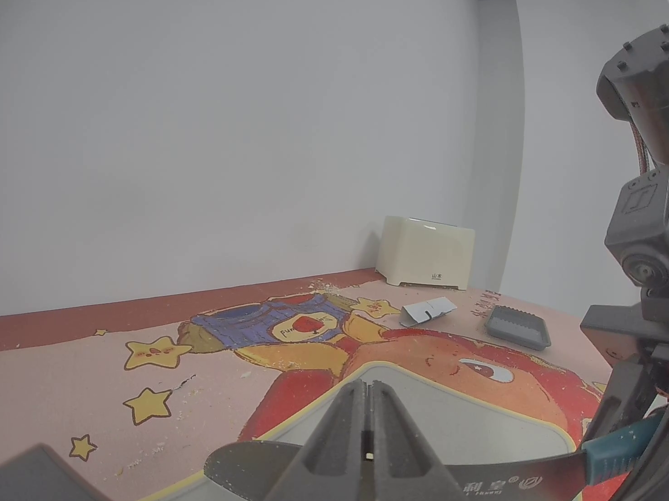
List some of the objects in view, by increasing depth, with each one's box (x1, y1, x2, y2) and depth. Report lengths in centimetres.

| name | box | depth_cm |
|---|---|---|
| white paper piece | [399, 297, 456, 327] | 32.5 |
| dark grey tray | [485, 306, 551, 351] | 35.9 |
| cream toaster | [376, 216, 475, 290] | 54.1 |

